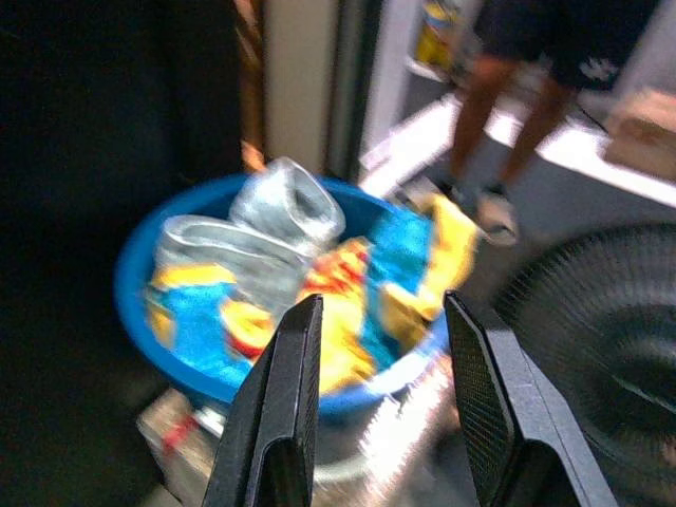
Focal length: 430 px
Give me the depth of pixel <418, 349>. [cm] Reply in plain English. The camera depth at pixel <418, 349> is 38.7 cm.
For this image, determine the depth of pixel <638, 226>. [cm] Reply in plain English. Seen from the camera, pixel <638, 226> lies at a depth of 41.0 cm.
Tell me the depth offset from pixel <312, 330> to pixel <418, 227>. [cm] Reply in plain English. Along the optical axis, pixel <418, 227> is offset behind pixel <312, 330> by 37.0 cm.
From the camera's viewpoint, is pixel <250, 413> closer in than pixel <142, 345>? Yes
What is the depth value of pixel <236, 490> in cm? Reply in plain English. Pixel <236, 490> is at a depth of 6.5 cm.
